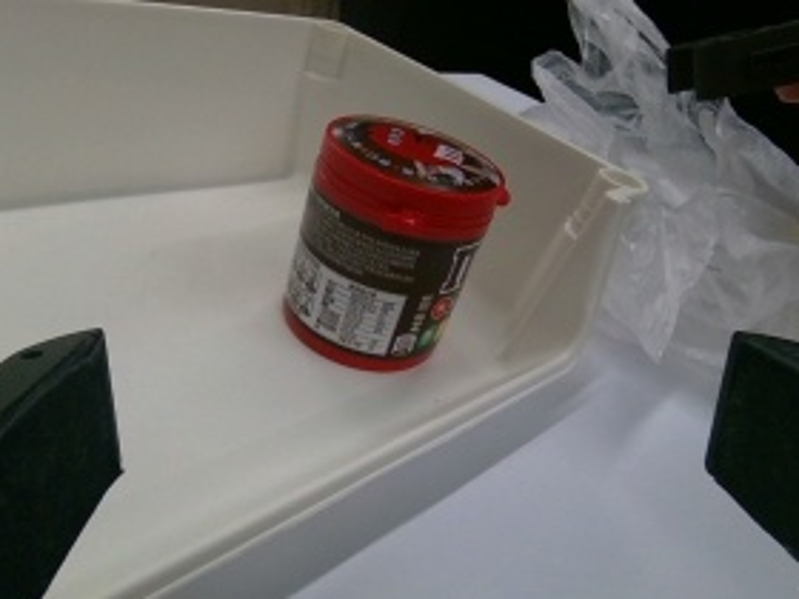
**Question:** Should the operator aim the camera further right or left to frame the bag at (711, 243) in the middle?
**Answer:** Right

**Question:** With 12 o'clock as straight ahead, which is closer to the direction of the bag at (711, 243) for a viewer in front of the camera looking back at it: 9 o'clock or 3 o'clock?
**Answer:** 9 o'clock

